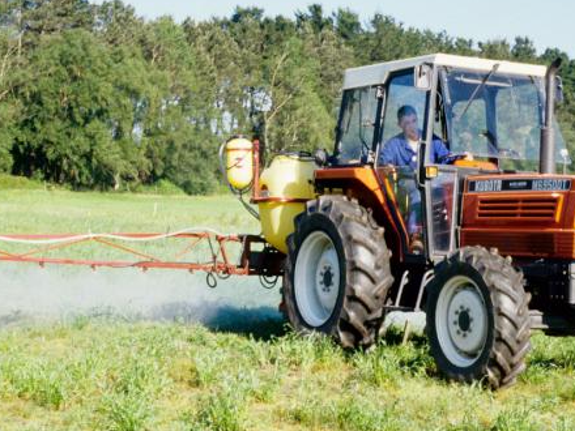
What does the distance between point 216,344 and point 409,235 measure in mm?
2223

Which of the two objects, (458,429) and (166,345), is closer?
(458,429)

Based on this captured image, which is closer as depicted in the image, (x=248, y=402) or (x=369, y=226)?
(x=248, y=402)

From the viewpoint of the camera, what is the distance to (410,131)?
8.92m

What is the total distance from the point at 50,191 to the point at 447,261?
55.8 meters

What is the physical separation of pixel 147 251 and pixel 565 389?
13.8 metres

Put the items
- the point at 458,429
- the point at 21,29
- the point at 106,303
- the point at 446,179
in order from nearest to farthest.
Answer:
the point at 458,429
the point at 446,179
the point at 106,303
the point at 21,29

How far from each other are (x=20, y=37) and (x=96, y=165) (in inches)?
446

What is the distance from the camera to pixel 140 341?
9.03m

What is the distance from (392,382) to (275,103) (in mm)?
68426

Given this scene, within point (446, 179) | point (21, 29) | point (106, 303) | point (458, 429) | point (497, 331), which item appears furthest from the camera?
point (21, 29)

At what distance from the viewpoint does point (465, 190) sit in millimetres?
8596

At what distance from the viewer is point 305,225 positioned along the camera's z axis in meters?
9.61

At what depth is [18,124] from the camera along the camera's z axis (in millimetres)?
67278

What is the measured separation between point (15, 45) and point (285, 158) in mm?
62484

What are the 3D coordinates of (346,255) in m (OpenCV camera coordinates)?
(0.57, 0.38, 8.68)

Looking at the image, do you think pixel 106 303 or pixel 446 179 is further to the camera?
pixel 106 303

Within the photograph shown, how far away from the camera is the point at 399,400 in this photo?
695 centimetres

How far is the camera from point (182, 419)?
245 inches

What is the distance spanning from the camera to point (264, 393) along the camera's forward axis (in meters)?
6.87

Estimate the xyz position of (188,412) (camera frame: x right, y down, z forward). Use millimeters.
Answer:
(-700, 1395, 6434)

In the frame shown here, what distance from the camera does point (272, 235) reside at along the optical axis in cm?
1055

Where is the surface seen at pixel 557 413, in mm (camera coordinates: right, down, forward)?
(2067, 1516, 6940)
